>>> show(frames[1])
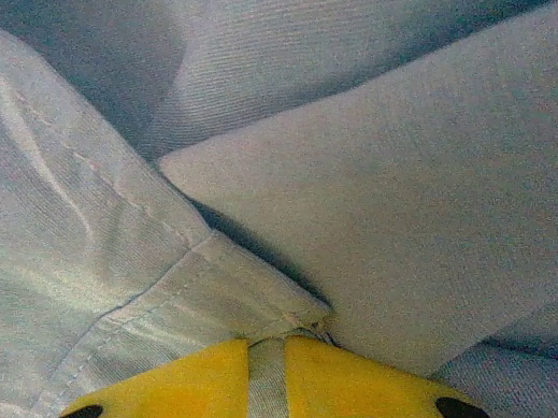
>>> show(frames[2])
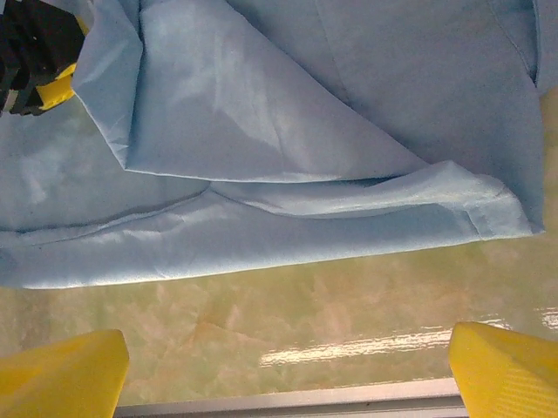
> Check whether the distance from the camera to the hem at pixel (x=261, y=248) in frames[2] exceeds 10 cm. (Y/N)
Y
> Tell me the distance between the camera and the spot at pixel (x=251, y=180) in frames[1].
7.3 cm
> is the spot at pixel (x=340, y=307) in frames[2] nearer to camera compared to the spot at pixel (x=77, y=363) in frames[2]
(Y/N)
N
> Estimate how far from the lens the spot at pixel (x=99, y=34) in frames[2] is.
27.8 cm
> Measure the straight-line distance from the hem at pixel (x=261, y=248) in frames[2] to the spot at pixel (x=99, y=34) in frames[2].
22.2 cm
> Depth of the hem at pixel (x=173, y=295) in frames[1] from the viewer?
8.9 cm
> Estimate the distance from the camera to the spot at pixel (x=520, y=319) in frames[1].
6.8 cm
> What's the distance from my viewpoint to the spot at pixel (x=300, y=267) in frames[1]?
7.9 cm
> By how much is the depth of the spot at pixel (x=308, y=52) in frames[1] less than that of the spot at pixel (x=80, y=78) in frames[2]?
20.9 cm
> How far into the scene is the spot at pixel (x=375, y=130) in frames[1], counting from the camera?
6.2 cm
